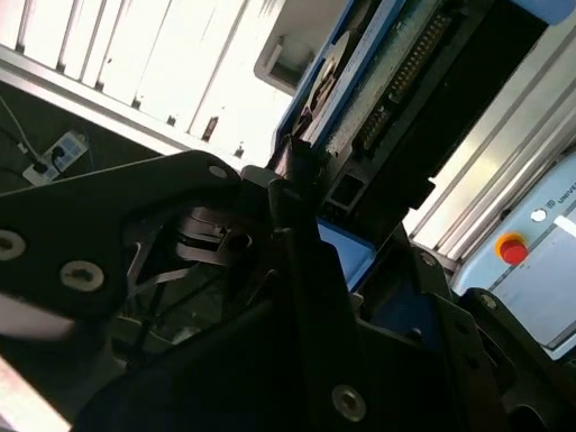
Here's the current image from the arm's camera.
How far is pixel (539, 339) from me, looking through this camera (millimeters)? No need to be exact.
608mm

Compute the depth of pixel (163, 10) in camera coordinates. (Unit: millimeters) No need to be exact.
433mm

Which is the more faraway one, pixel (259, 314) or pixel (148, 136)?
pixel (148, 136)

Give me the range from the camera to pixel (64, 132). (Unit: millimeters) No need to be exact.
1361mm

